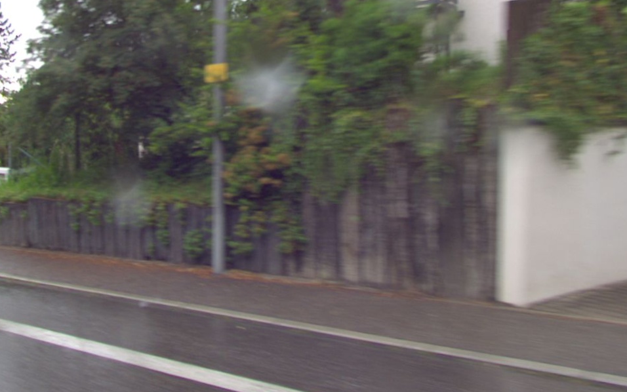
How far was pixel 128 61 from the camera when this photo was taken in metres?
8.84

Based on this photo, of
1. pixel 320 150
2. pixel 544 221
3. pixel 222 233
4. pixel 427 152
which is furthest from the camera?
pixel 222 233

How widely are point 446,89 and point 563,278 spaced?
204cm

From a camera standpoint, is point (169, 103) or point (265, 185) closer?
point (265, 185)

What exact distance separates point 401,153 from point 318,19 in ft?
10.1

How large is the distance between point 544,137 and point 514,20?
3.58ft

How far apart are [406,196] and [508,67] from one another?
66.5 inches

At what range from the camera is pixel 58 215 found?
9.84m

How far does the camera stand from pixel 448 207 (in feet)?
21.6

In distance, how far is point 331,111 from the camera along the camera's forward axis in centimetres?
730

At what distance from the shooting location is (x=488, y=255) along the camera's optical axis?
651 centimetres

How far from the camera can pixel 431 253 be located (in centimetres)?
674

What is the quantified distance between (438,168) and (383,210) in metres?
0.73

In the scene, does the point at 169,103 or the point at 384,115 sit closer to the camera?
the point at 384,115

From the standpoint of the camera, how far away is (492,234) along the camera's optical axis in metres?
6.48

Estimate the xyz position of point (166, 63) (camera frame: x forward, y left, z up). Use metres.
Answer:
(9.52, 2.19, 1.92)

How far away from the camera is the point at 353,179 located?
7.04 m

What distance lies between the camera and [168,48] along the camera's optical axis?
8873 millimetres

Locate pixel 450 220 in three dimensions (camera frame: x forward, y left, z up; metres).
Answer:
(6.66, -1.28, -0.22)

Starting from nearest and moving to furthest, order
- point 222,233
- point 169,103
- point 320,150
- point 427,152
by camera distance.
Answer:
point 427,152
point 320,150
point 222,233
point 169,103

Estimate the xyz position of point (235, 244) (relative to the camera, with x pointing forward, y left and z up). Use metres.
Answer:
(8.04, 0.96, -0.58)

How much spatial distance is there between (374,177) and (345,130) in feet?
1.86

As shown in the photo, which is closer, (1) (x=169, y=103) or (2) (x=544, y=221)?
(2) (x=544, y=221)
